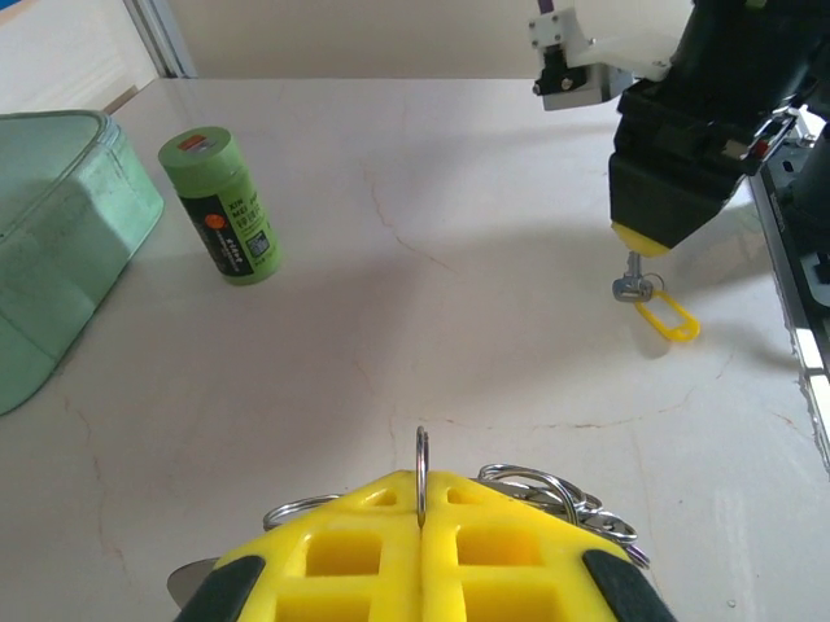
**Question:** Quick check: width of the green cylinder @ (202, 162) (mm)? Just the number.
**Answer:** 49

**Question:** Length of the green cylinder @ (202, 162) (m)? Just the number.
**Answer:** 0.114

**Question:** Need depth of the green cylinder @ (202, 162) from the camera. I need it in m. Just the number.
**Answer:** 0.319

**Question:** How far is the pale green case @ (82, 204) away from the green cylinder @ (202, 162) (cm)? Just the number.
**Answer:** 12.7

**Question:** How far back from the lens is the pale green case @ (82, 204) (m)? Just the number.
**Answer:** 0.374

